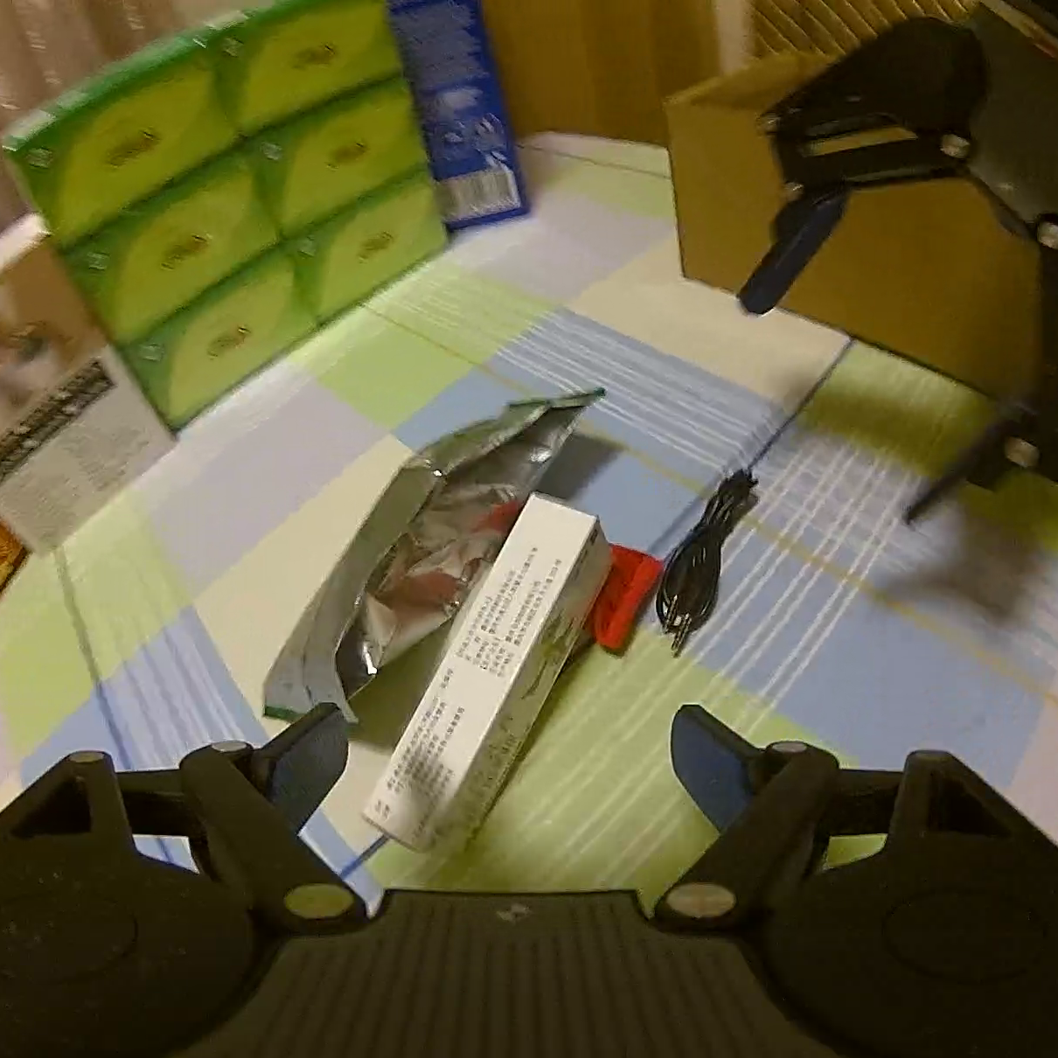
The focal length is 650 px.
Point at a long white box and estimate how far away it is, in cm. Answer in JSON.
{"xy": [497, 665], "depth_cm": 20.5}
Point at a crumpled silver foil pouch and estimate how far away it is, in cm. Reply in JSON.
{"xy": [427, 534], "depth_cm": 25.3}
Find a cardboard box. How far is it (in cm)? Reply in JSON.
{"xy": [910, 270], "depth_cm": 27.8}
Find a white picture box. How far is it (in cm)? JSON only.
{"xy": [16, 394], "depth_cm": 30.6}
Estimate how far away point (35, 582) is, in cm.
35.5
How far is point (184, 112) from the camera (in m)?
0.288
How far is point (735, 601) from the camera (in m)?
0.256
